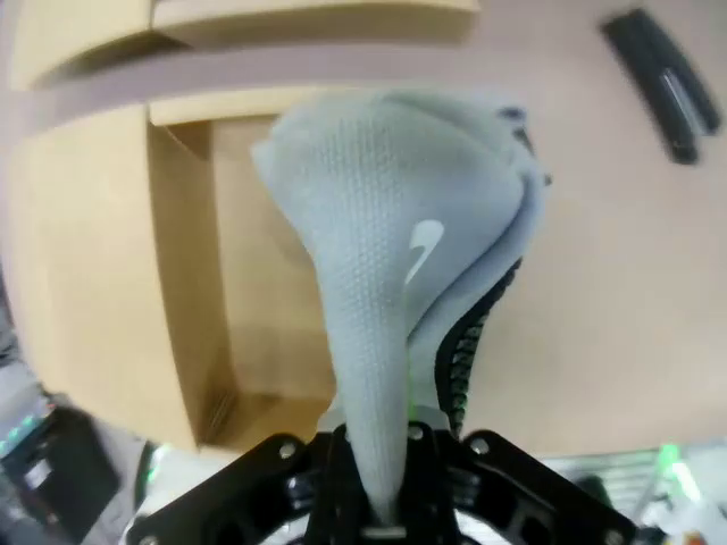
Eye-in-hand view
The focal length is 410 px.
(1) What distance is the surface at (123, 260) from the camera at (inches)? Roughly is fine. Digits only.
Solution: 9
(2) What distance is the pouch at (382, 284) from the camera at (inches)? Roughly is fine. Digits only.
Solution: 3
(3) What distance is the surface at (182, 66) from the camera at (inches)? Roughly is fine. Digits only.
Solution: 10
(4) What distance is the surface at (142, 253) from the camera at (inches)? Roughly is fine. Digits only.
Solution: 9
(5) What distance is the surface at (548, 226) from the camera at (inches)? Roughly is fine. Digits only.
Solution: 11
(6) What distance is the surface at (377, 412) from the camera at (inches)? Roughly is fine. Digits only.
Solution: 3
